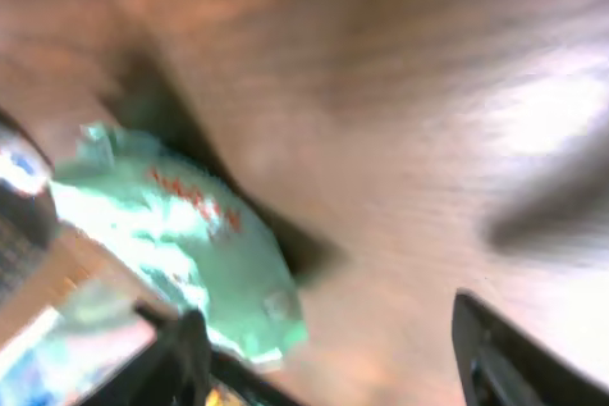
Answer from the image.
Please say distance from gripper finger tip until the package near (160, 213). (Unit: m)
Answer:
0.073
